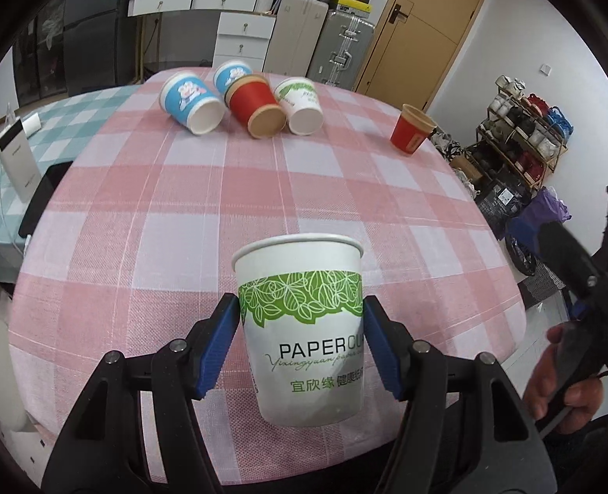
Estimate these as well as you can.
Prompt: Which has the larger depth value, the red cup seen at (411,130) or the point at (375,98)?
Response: point at (375,98)

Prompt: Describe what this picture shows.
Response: A gripper holds a white paper cup with a green leaf pattern over a table with a pink and white checked cloth, with more paper cups further back and shoes on a rack to the right.

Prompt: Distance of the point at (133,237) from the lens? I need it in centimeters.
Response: 19.7

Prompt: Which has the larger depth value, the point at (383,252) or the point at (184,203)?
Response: point at (383,252)

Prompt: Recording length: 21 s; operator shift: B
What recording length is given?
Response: The recording length given is 21 s.

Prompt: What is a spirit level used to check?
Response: A spirit level is used to check whether a surface is perfectly horizontal or vertical.

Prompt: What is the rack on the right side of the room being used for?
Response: Storing shoes

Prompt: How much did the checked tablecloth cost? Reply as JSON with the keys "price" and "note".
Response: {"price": null, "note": "The price can't be told from the photo."}

